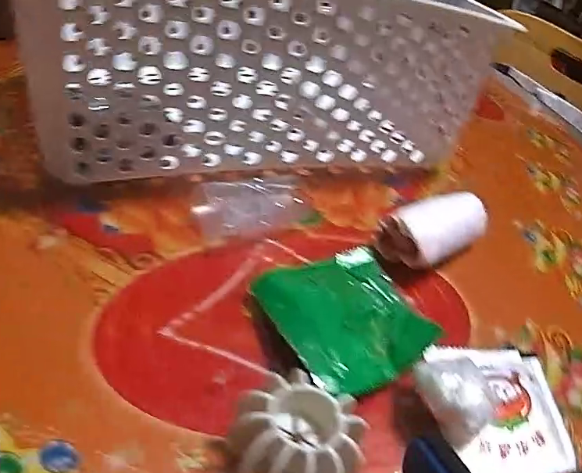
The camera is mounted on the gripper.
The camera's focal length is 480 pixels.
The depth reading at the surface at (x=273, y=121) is 25.2 cm.
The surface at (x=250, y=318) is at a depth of 20.7 cm.
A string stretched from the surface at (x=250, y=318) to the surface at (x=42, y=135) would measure 14.1 cm.
